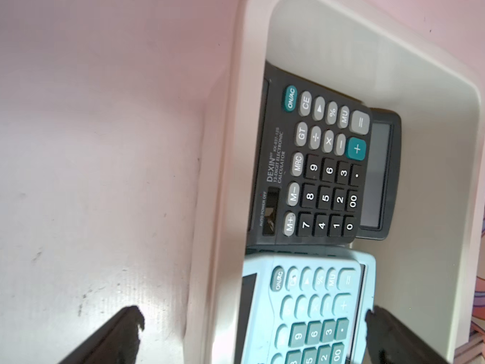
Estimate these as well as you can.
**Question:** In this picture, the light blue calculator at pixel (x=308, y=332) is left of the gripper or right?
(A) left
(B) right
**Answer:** (B) right

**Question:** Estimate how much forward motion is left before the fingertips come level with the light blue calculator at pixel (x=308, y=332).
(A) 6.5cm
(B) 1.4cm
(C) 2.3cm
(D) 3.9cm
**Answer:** (A) 6.5cm

